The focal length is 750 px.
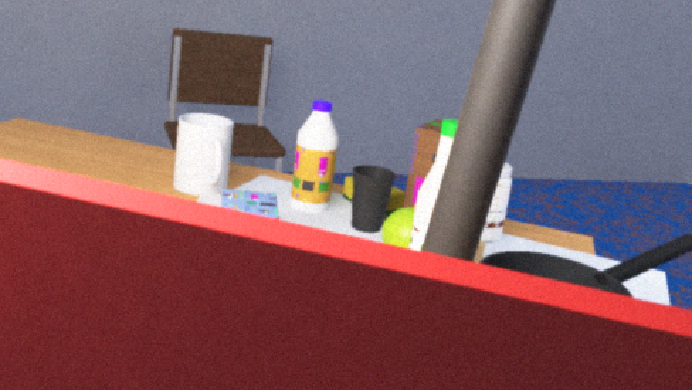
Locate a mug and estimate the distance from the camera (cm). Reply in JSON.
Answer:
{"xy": [203, 153], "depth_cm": 118.8}

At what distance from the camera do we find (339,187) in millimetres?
1342

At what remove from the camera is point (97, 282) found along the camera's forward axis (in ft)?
0.858

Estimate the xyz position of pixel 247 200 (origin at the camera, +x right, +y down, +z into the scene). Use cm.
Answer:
(-13.1, 0.7, 100.8)

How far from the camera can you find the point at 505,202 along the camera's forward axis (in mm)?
1159

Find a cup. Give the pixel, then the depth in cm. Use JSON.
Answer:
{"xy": [370, 196], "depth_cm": 112.2}

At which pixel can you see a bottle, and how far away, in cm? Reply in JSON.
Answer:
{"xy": [315, 160], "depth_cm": 117.2}

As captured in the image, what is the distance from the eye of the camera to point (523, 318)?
0.226 metres

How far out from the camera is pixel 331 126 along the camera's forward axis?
3.852ft

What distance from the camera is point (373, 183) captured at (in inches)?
43.81

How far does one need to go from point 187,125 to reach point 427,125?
0.376 m

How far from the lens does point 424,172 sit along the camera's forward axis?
116.2 centimetres

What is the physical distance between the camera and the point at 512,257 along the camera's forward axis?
88.8 centimetres

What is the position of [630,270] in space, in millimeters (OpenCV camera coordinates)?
(334, 88, 873)

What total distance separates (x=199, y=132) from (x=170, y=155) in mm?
237
